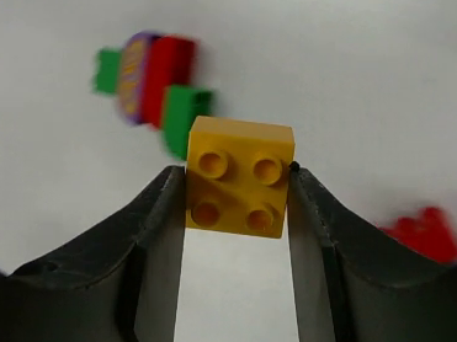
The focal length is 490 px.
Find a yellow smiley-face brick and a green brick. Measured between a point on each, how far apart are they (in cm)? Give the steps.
Yellow smiley-face brick: pixel (238, 161), depth ≈ 14.0 cm
Green brick: pixel (107, 59), depth ≈ 32.7 cm
Difference across the image ≈ 10.0 cm
Depth difference = 32.7 − 14.0 = 18.7 cm
Total distance = √(difference across the image² + depth difference²) = √(10.0² + 18.7²) = 21.2 cm
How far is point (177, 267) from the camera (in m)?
0.126
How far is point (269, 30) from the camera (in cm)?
31.4
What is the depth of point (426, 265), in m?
0.074
